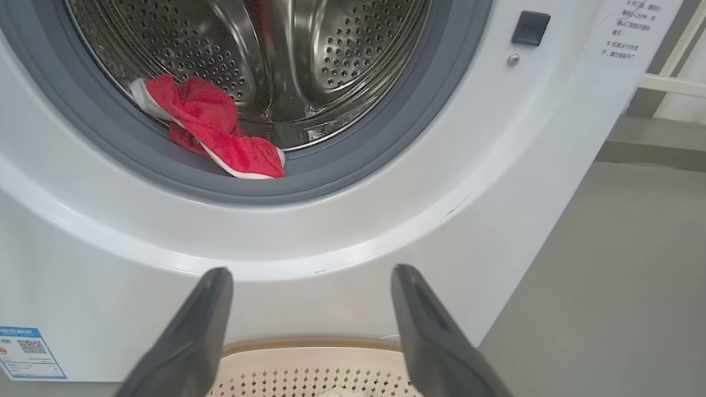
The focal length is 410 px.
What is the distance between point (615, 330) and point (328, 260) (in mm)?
582

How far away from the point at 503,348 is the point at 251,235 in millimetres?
458

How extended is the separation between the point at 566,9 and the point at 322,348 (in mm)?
384

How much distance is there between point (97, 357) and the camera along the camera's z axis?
0.432m

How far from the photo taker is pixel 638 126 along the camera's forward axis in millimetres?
1349

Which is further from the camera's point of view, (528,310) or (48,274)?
(528,310)

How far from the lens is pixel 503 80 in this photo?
32.1cm

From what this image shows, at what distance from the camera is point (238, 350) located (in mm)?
417

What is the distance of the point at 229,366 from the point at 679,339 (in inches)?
29.41

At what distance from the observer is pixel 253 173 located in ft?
1.140

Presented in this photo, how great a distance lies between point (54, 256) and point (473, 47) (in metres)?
0.393

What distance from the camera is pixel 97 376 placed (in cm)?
45.7

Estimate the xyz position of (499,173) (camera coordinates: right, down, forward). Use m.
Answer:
(0.122, -0.021, 0.352)

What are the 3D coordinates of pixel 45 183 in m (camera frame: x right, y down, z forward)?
(-0.258, -0.013, 0.309)

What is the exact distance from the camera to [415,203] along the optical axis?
374 mm

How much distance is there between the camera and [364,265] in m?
0.399

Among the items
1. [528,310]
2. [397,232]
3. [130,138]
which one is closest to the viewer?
[130,138]

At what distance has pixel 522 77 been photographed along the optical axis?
322 mm

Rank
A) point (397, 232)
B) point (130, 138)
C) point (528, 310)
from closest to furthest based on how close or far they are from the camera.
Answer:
point (130, 138)
point (397, 232)
point (528, 310)

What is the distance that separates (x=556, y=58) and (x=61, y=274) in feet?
1.515

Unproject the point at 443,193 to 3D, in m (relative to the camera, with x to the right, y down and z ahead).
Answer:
(0.079, -0.003, 0.368)

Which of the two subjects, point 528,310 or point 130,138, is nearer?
point 130,138

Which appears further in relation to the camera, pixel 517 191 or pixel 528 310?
pixel 528 310
